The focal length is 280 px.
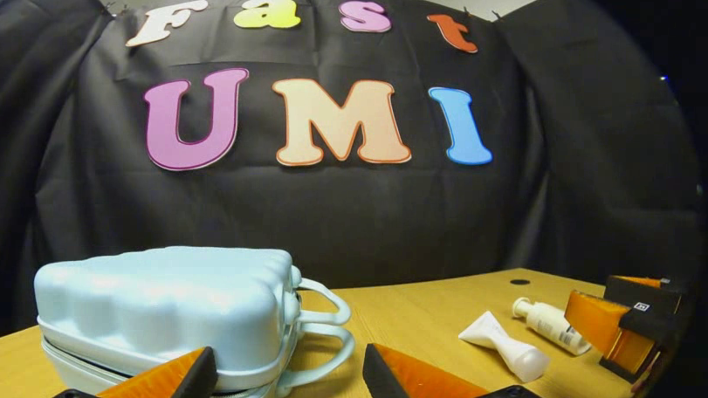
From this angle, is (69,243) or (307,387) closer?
(307,387)

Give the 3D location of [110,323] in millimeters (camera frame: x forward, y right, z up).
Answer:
(101, -140, -82)

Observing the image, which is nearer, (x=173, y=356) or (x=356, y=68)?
(x=173, y=356)

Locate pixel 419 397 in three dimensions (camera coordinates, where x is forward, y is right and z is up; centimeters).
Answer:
(8.0, 3.1, -8.3)

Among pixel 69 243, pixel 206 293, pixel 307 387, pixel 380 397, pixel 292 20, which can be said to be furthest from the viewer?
pixel 292 20

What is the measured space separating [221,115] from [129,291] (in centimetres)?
61.6

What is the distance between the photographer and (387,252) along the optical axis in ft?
2.243

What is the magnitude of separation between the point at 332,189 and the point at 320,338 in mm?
415

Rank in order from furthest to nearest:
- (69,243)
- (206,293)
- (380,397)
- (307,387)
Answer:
(69,243), (307,387), (206,293), (380,397)

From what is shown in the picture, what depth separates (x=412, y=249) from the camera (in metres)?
0.701

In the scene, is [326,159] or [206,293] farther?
[326,159]

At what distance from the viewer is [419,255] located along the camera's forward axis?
704 mm

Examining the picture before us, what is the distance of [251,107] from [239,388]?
2.223ft

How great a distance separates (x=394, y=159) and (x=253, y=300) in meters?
0.631

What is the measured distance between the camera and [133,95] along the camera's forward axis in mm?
553

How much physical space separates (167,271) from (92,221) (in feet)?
2.185

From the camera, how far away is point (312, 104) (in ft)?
2.233

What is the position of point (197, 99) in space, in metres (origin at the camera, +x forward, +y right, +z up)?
(0.602, -0.383, 0.311)

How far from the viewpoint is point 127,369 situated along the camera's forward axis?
0.093 metres

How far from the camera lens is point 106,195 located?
521 millimetres

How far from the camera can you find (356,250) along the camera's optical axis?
66.6cm

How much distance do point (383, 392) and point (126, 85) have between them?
3.050 feet

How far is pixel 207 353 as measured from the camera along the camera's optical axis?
106 millimetres
